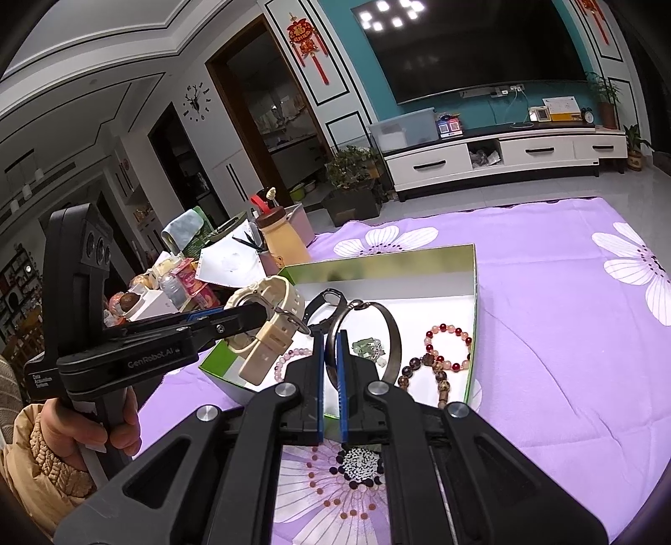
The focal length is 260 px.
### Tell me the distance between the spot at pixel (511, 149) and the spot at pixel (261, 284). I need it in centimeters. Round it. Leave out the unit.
182

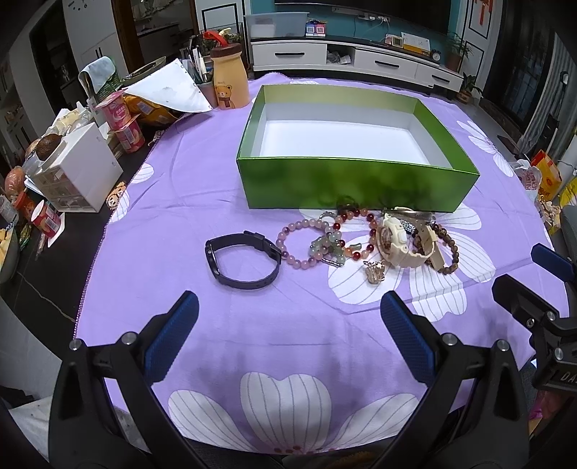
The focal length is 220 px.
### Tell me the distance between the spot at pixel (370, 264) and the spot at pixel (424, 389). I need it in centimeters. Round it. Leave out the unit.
14

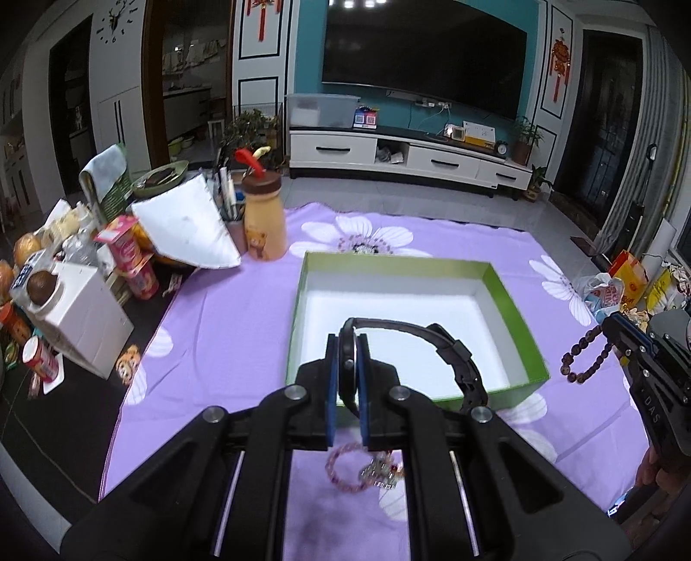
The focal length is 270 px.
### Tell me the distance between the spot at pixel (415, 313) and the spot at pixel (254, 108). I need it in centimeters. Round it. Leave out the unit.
203

